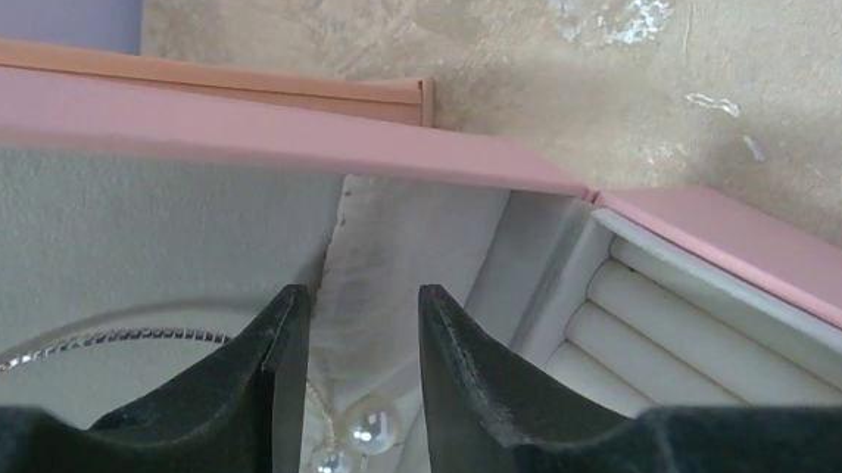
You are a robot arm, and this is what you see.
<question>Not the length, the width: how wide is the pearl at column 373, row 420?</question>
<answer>Approx. 0.6 inches</answer>
